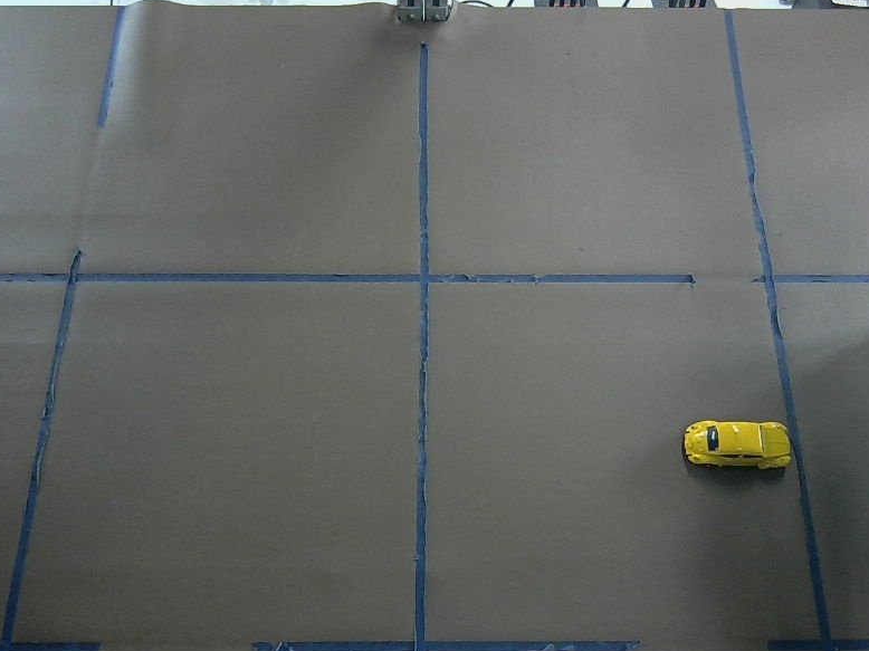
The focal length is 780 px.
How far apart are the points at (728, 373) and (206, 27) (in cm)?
79.1
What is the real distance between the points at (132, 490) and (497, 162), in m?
0.563
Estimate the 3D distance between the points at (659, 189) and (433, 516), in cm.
47.8
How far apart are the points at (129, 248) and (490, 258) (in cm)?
41.9
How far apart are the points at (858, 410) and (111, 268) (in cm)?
84.9
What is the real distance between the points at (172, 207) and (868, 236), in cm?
82.7
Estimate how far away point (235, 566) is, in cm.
78.6
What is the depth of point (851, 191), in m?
0.942
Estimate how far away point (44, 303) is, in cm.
88.5
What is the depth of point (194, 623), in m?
0.763
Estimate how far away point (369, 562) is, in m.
0.786
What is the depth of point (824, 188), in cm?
94.2
